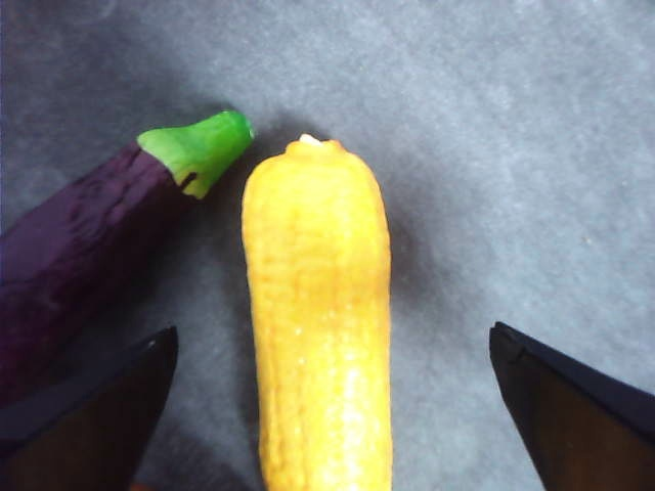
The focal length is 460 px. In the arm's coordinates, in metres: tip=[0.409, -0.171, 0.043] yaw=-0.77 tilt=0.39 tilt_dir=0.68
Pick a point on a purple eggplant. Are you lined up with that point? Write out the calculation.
Purple eggplant: pixel (92, 236)
Where the gripper would land: (334, 340)
Offset right in the picture ≈ -0.068 m
Offset up in the picture ≈ 0.030 m
Picture right, in the arm's axes = (cos(yaw), sin(yaw)) = (cos(-0.77), sin(-0.77)) = (0.718, -0.696)
Picture up, in the arm's axes = (-sin(yaw), cos(yaw)) = (0.696, 0.718)
Move = offset right · picture right + offset up · picture up = -0.068 · (0.718, -0.696) + 0.030 · (0.696, 0.718) = (-0.028, 0.069) m
Goal = tip + move = (0.409, -0.171) + (-0.028, 0.069) = (0.381, -0.102) m
Length of the move = √((-0.028)² + 0.069²) = 0.074 m
Lined up (within 0.02 m)? 0.074 ≥ 0.02, so no
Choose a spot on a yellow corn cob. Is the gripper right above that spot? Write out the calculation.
Yellow corn cob: pixel (319, 317)
Where the gripper would land: (334, 340)
Offset right in the picture ≈ -0.004 m
Offset up in the picture ≈ 0.007 m
Picture right, in the arm's axes = (cos(yaw), sin(yaw)) = (cos(-0.77), sin(-0.77)) = (0.718, -0.696)
Picture up, in the arm's axes = (-sin(yaw), cos(yaw)) = (0.696, 0.718)
Move = offset right · picture right + offset up · picture up = -0.004 · (0.718, -0.696) + 0.007 · (0.696, 0.718) = (0.002, 0.008) m
Goal = tip + move = (0.409, -0.171) + (0.002, 0.008) = (0.411, -0.163) m
Length of the move = √(0.002² + 0.008²) = 0.008 m
Lined up (within 0.02 m)? 0.008 < 0.02, so yes
